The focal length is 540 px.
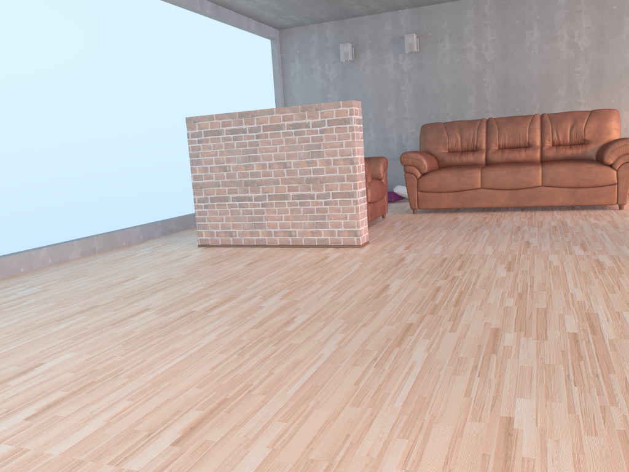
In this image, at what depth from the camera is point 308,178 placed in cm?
406

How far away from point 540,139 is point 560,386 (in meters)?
4.81

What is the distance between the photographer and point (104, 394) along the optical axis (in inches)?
67.8

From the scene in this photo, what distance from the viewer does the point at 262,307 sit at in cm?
259

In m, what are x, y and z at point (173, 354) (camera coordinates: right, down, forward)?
(-0.53, 0.44, 2.04)

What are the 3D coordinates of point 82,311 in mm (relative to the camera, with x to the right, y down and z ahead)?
(-1167, 381, 2733)

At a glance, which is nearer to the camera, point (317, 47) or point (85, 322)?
point (85, 322)

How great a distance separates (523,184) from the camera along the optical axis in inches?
208

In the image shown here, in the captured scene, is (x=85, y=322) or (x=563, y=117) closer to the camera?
(x=85, y=322)

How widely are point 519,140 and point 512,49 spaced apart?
5.01ft

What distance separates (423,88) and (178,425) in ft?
21.2

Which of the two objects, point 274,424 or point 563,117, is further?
point 563,117

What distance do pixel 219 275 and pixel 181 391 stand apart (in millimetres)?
1684

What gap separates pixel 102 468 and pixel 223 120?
3.28 meters

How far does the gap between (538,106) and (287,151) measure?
4063mm

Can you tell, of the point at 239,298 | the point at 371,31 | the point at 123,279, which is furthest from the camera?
the point at 371,31

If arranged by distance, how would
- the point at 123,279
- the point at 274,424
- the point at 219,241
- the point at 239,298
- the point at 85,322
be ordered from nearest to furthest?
the point at 274,424
the point at 85,322
the point at 239,298
the point at 123,279
the point at 219,241

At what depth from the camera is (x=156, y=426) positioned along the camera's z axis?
149 cm

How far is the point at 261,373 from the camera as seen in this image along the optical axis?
5.92 feet

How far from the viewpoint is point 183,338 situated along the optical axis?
2213 millimetres

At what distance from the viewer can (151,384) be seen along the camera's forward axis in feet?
5.84

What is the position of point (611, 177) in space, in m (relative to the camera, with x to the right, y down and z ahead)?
(2.71, -0.54, 4.98)

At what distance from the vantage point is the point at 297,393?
1642 mm
